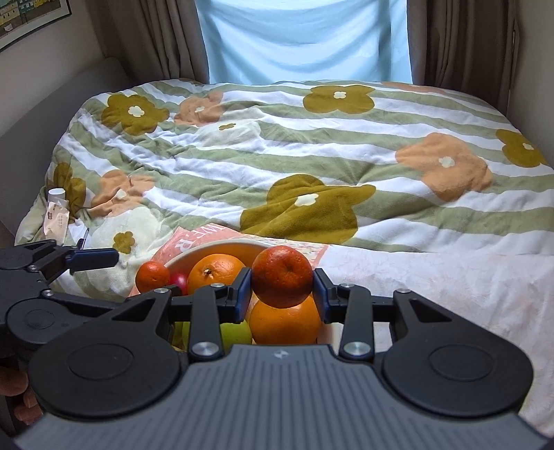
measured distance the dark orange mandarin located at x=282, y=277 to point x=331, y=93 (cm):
92
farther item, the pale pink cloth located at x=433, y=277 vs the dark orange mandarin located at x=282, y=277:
pale pink cloth
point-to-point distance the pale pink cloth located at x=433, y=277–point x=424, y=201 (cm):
35
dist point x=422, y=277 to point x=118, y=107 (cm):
120
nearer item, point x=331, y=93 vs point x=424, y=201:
point x=424, y=201
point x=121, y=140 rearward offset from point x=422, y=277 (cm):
63
